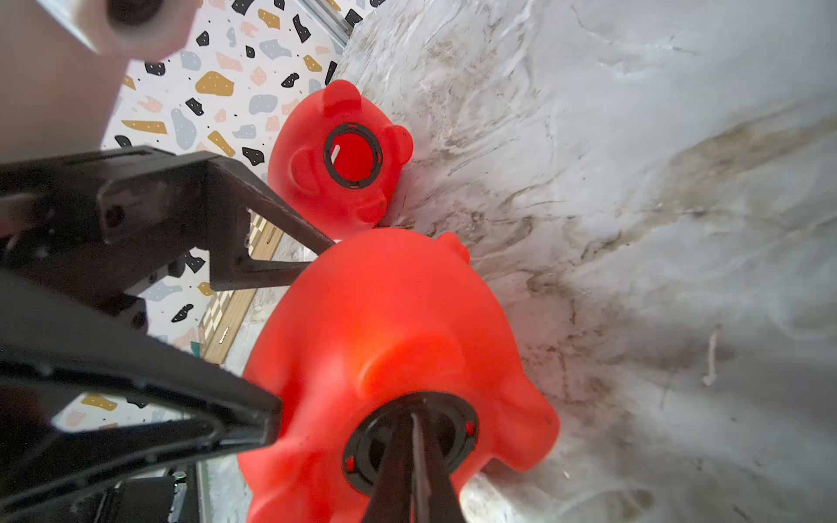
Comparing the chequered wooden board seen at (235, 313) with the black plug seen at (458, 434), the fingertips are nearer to the black plug.
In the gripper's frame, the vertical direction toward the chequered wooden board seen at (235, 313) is down.
